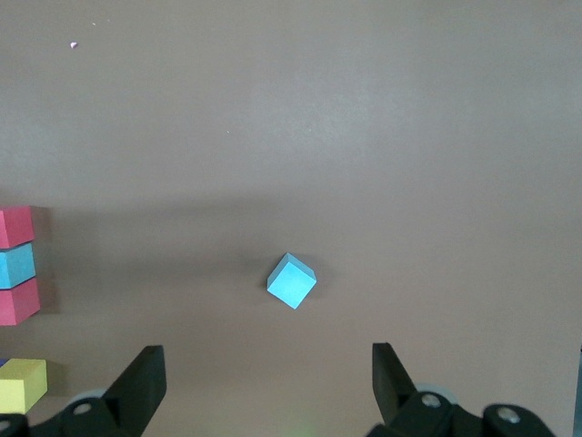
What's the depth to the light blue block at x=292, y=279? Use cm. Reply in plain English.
Looks like 57.5 cm.
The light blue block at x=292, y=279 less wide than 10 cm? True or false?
true
